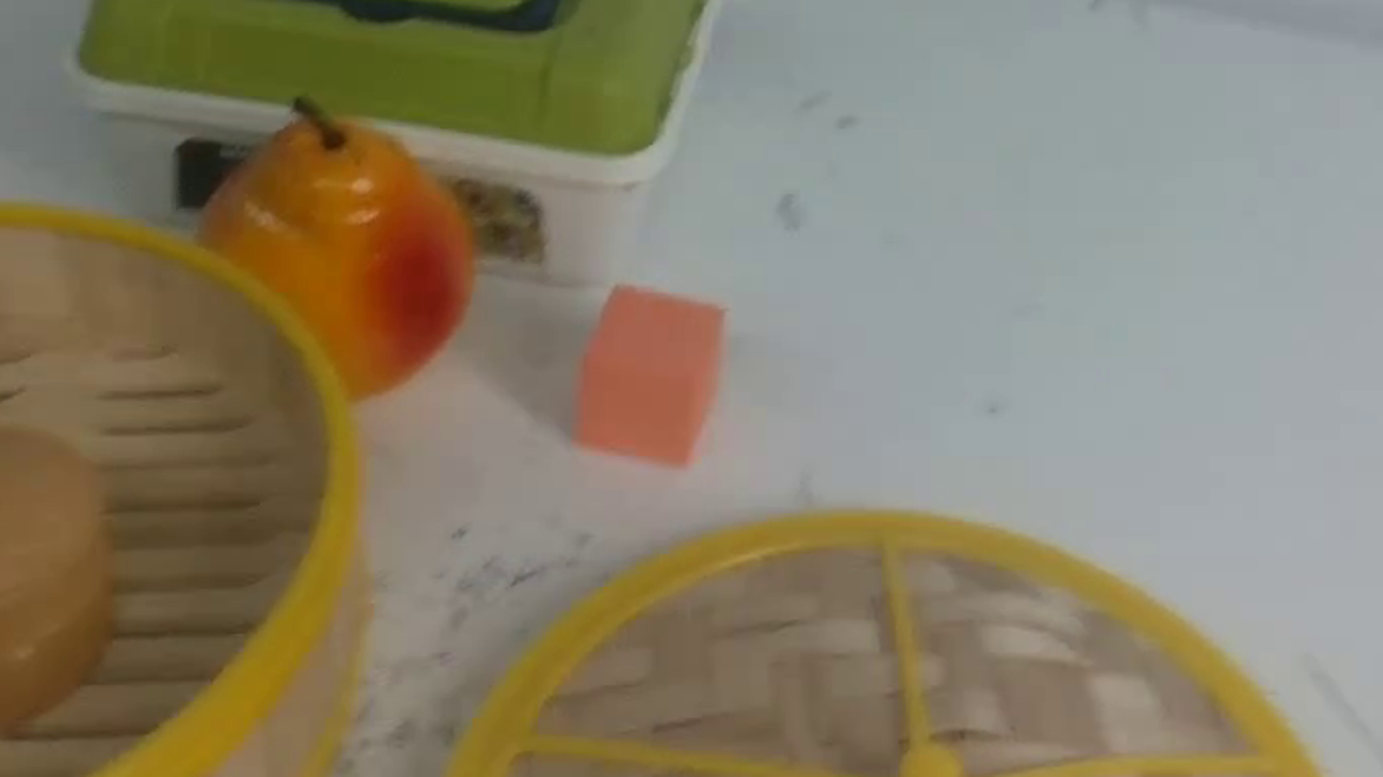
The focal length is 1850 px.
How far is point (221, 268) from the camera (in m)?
0.508
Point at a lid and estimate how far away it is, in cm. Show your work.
Pixel: (727, 757)
Endpoints: (479, 713), (1275, 713)
Size in pixels = 1275 - 479 = 796 px
Real size ~ 20.2 cm
Distance = focal length * real size / size in pixels = 1850 * 20.2 / 796 = 46.9 cm
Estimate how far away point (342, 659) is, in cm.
45.2
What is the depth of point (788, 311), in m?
0.624
